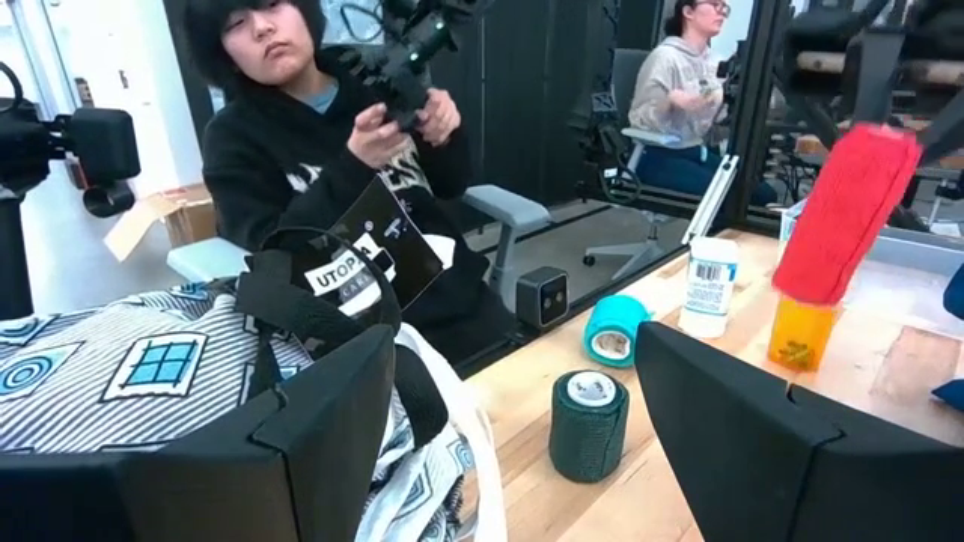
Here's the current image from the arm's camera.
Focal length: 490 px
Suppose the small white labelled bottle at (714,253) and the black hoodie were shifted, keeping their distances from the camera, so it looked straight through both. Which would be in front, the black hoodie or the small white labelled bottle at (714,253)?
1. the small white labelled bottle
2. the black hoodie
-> 1.
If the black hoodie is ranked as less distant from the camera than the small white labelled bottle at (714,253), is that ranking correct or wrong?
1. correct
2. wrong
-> 2.
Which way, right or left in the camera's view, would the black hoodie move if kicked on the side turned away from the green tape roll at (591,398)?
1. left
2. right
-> 2.
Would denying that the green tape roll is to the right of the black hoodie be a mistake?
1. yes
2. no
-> 1.
